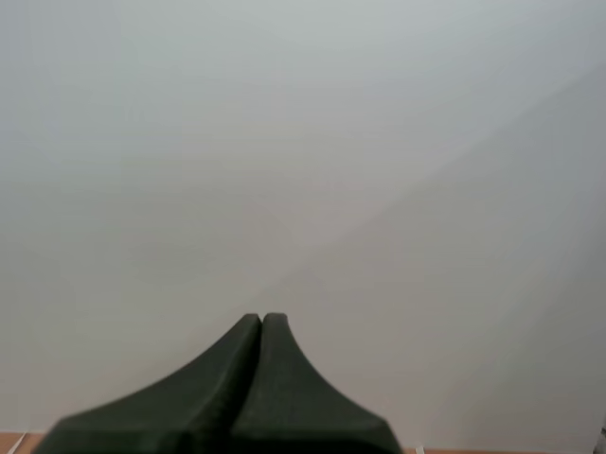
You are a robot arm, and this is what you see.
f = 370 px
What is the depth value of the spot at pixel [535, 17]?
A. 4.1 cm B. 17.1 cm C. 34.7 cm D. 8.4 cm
C.

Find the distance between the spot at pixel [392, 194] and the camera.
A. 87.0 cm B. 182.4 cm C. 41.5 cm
C.

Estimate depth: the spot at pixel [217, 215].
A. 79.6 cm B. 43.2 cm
B.

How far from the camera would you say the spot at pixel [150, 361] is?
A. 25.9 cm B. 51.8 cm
B.

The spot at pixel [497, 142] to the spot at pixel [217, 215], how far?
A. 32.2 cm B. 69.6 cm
A.

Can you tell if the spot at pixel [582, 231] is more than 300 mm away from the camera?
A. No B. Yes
B.

